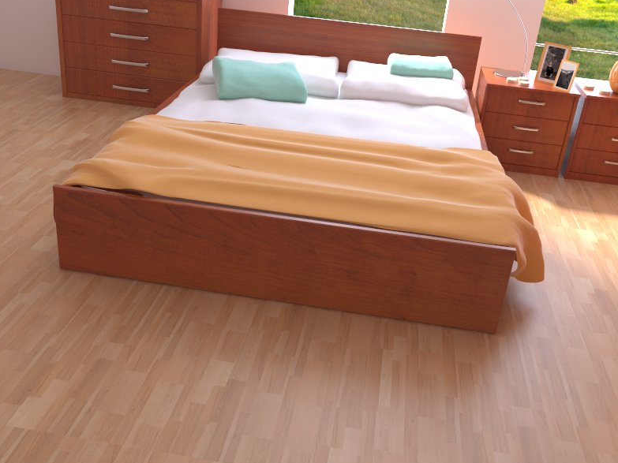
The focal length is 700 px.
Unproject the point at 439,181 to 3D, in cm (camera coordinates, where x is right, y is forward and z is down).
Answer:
(44, 236, -17)

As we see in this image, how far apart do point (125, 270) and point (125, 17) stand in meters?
2.00

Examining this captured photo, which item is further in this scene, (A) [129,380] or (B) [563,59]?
(B) [563,59]

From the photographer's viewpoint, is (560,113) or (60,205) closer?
(60,205)

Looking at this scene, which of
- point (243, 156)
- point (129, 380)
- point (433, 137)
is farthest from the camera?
point (433, 137)

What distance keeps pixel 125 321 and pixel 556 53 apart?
2451 mm

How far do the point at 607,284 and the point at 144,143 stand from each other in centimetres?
175

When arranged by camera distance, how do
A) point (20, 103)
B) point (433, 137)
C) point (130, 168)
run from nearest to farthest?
1. point (130, 168)
2. point (433, 137)
3. point (20, 103)

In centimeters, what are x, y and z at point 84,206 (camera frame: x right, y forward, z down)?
(-70, 219, -8)

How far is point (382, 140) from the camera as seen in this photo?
2.78 m

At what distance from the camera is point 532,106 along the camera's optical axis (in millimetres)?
3370

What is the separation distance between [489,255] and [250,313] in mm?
746

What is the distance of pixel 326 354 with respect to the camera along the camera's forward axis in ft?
6.61

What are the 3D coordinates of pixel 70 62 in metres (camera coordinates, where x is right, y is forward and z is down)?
(-1.33, 3.92, -0.94)

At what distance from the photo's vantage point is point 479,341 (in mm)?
2137

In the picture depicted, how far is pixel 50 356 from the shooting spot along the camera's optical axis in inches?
74.7

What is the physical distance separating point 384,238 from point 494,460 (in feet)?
2.31

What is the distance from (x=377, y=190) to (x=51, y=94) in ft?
8.25

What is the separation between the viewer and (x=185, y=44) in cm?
378

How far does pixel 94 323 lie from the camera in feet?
6.73

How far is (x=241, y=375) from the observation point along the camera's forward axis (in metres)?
1.90

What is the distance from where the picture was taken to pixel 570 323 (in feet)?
7.46

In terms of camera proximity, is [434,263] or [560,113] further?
[560,113]
